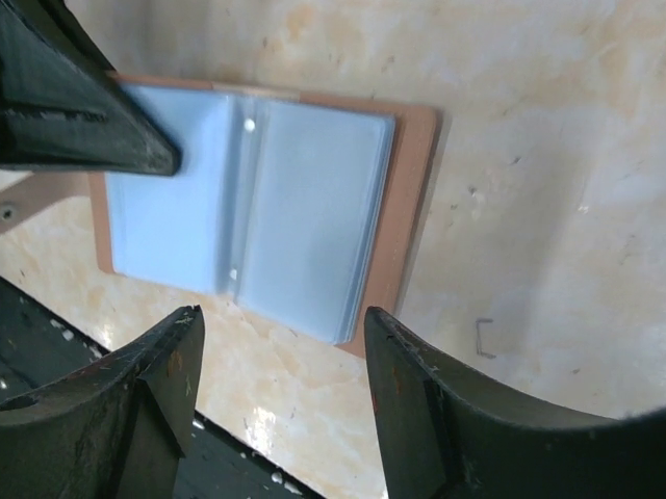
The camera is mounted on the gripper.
**Question:** the camera and the spot at pixel x=373, y=389 less than 7 centimeters apart? Return a boolean.
**Answer:** false

**Question:** Depth estimate for the spot at pixel x=202, y=384, please.
**Answer:** about 24.6 centimeters

**Question:** How do the spot at pixel x=441, y=119 and the spot at pixel x=241, y=438 compare, which is closer to the camera?
**Answer:** the spot at pixel x=441, y=119

**Question:** Does the spot at pixel x=65, y=98 sit beyond the 7.1 centimeters mark from the camera? Return a boolean.
**Answer:** true

**Question:** Is the separation between the spot at pixel x=181, y=451 and the camera under 30 centimeters? Return a boolean.
**Answer:** true

